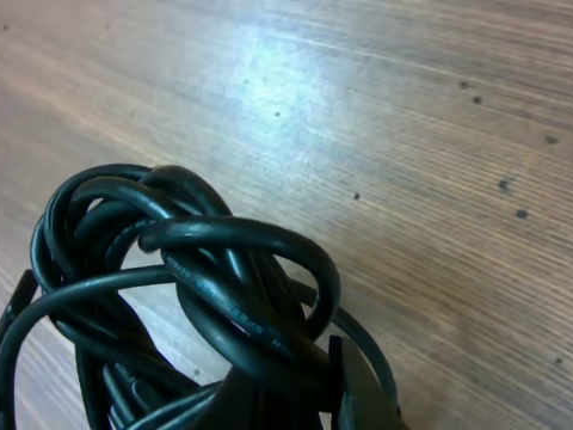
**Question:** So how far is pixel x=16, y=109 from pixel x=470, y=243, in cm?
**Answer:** Estimated: 35.1 cm.

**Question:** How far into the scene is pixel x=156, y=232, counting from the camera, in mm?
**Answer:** It's about 86 mm away.

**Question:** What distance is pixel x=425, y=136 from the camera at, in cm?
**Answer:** Looks like 18.1 cm.

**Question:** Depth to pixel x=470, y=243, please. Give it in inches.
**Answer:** 6.7 in or so.

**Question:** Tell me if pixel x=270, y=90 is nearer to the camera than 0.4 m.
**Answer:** Yes

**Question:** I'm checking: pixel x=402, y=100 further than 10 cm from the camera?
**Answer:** Yes

